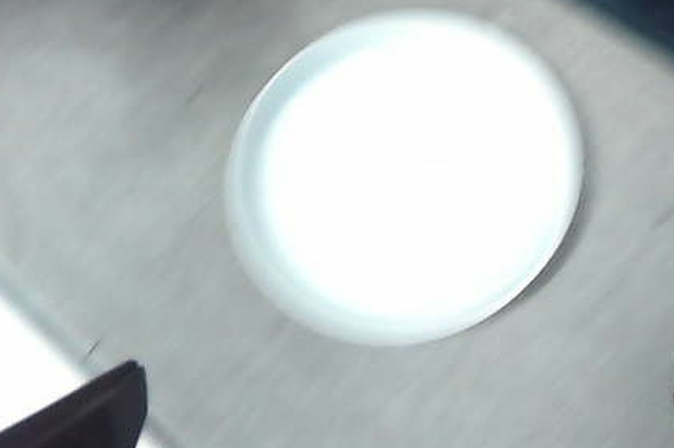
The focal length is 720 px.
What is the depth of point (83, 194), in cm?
42.6
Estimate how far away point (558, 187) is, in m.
0.38
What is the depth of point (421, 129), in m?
0.41
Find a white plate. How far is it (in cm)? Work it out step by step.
Pixel: (405, 176)
Opposite edges: (288, 62), (518, 293)
Span in the image = √((518 - 288)² + (293 - 62)²) = 326 px
Real span ≈ 18.3 cm
Depth = focal length × real span / span in the image = 720 × 18.3 / 326 = 40.4 cm
